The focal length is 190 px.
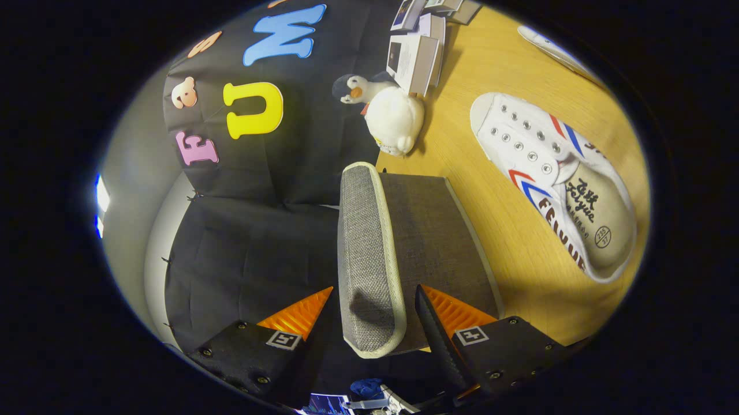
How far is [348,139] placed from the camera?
0.782m

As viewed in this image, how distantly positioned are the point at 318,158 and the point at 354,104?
35.6 cm

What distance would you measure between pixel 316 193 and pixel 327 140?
1.286 feet

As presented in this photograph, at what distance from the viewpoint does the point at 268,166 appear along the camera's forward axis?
86.8 cm

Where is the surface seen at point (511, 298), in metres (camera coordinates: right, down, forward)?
(0.172, 0.121, 0.168)

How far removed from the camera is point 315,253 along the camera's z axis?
2.935 feet

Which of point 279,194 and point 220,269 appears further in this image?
point 279,194

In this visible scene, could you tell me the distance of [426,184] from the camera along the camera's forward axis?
10.61 inches

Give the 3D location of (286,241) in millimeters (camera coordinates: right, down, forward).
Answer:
(-452, 159, 892)

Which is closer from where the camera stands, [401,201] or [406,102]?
[401,201]

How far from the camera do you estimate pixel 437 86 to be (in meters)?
0.293

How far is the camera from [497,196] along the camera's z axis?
0.207m

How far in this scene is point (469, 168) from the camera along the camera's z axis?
0.262m

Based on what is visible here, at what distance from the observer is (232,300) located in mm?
590

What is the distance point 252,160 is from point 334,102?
559mm

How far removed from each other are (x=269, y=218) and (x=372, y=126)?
84.1 centimetres

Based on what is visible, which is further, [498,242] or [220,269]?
[220,269]

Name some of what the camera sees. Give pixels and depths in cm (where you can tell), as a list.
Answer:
- grey fabric storage box lid (369, 248)
- wooden table (496, 75)
- plush penguin (392, 112): 34.2 cm
- white canvas shoe (554, 184)
- black cloth wall (260, 242): 84.2 cm
